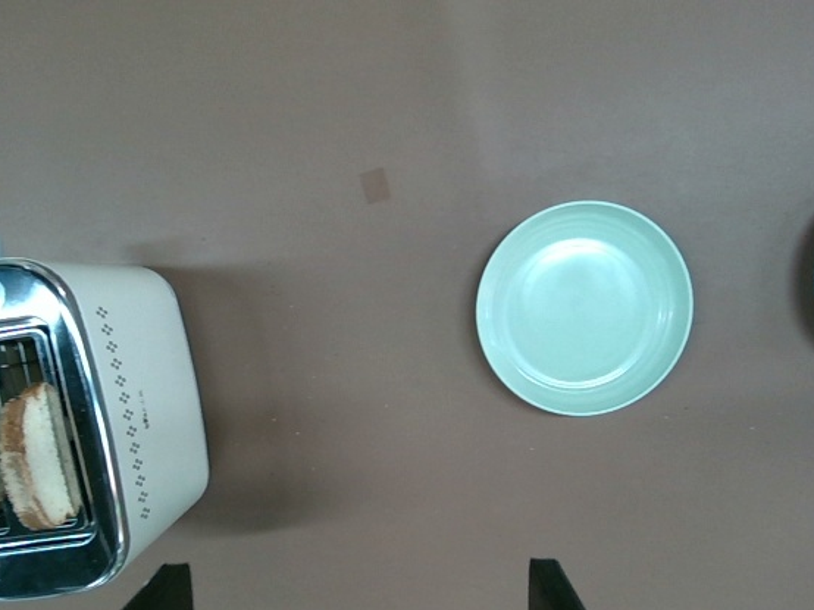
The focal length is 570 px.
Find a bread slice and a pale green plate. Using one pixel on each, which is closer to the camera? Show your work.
Bread slice: at (37, 466), depth ≈ 37.7 cm
Pale green plate: at (586, 290), depth ≈ 53.9 cm
Depths: 37.7 < 53.9
Answer: bread slice
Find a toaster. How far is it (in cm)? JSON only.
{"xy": [96, 331], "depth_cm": 41.0}
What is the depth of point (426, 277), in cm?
55.0
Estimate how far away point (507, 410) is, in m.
0.564
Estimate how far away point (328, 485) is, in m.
0.583
